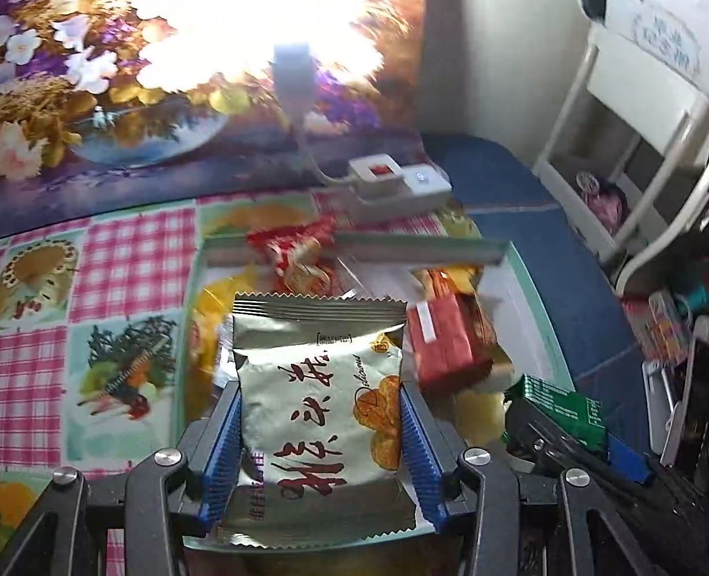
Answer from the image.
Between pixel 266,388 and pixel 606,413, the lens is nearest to pixel 266,388.
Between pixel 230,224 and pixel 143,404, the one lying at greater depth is pixel 230,224.
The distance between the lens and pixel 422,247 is 32.4 centimetres.
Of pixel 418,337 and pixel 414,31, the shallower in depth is pixel 418,337.
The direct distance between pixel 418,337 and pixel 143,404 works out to 20.4 centimetres.
